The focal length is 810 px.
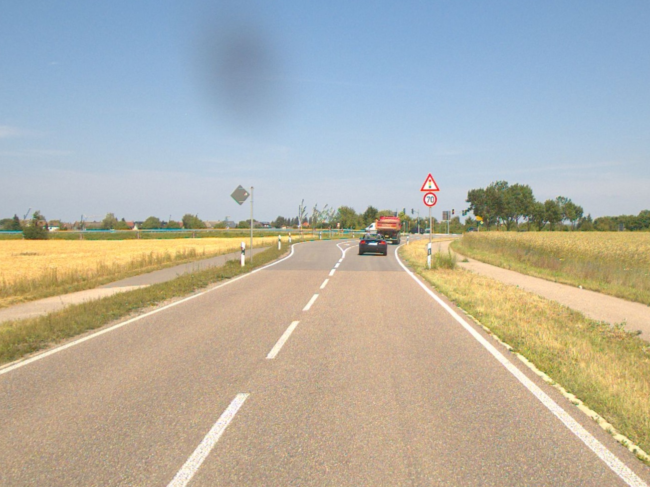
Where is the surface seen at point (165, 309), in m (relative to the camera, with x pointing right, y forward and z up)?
(-3.07, 15.87, -1.21)

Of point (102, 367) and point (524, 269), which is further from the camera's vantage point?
point (524, 269)

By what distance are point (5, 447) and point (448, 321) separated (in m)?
8.66

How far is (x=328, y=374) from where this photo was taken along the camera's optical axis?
8560mm

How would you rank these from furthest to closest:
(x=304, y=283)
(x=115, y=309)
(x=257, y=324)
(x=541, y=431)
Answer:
1. (x=304, y=283)
2. (x=115, y=309)
3. (x=257, y=324)
4. (x=541, y=431)

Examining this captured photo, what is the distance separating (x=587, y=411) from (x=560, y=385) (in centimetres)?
137

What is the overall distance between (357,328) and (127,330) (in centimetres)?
349

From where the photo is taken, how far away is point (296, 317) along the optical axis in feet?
46.2

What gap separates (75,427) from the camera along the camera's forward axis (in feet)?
21.4

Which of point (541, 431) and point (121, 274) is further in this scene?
point (121, 274)

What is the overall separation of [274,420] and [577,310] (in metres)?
12.3

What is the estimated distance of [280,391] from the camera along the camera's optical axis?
769cm

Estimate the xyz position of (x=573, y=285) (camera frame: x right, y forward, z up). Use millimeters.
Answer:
(8624, 27384, -1410)

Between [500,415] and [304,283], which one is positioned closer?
[500,415]

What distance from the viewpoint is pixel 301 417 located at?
6.61 m

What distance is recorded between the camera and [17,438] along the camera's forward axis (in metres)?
6.20

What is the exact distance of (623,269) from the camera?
93.6 feet

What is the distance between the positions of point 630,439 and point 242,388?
363cm

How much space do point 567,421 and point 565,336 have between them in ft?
19.1

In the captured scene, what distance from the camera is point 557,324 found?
45.8 feet

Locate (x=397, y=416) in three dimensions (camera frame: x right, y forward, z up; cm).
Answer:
(60, 664, -137)

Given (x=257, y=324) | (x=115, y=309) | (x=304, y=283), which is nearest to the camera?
(x=257, y=324)

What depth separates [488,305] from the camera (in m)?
16.1
